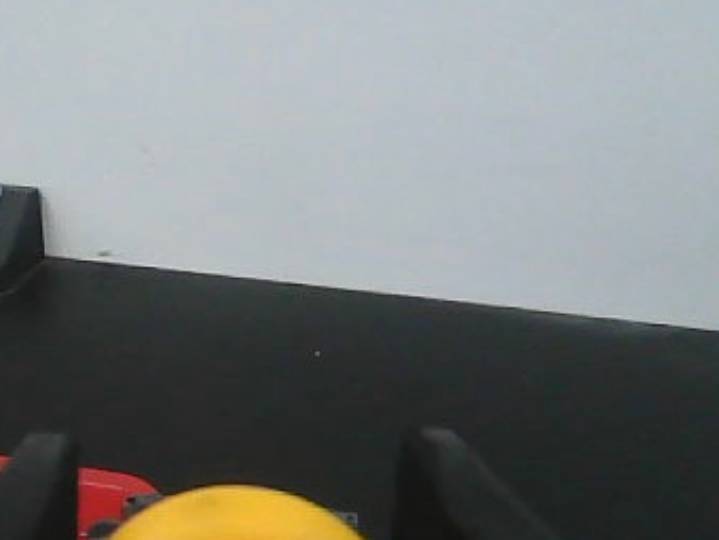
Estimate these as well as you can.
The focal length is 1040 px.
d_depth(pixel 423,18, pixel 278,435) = 12.5 cm
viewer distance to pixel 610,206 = 88.6 cm
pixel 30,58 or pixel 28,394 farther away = pixel 30,58
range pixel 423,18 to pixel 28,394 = 41.7 cm
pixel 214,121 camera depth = 89.3 cm
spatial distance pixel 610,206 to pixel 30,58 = 50.3 cm
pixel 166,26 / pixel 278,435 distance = 36.4 cm
